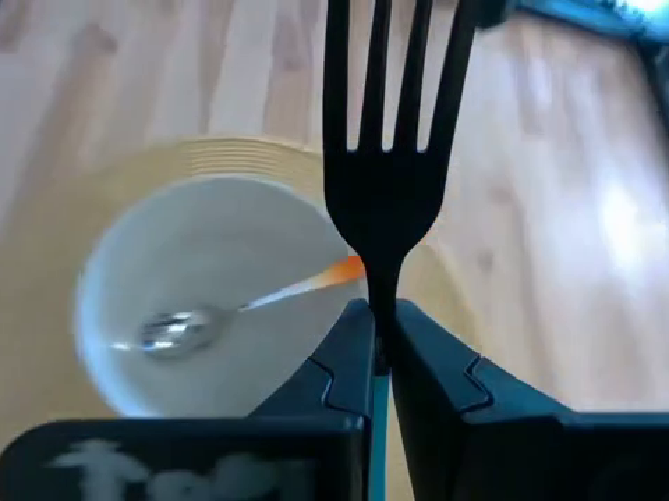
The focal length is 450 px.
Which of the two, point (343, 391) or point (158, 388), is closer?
point (343, 391)

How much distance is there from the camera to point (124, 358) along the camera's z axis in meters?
0.278

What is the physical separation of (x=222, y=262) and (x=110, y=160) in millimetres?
120

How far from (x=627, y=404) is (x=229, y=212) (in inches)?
14.46

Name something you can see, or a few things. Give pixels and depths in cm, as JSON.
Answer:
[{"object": "fork", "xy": [383, 188], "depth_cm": 9.8}, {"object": "spoon", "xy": [174, 330], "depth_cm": 31.0}]

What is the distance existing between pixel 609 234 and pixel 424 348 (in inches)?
18.14

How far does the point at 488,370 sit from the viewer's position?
71 millimetres

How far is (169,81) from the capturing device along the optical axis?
0.396m

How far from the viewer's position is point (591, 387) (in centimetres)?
37.9

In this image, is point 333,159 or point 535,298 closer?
point 333,159

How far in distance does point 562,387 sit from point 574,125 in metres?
0.304

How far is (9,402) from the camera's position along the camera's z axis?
27.6 centimetres

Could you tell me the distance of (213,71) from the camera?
41.2cm

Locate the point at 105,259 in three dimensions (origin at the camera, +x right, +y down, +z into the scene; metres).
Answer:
(-0.131, 0.005, 0.262)

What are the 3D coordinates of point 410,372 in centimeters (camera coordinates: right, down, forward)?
(1.4, 2.3, 8.4)

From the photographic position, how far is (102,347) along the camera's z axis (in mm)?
248

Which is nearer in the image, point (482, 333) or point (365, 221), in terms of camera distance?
point (365, 221)

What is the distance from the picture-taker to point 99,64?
0.385 metres
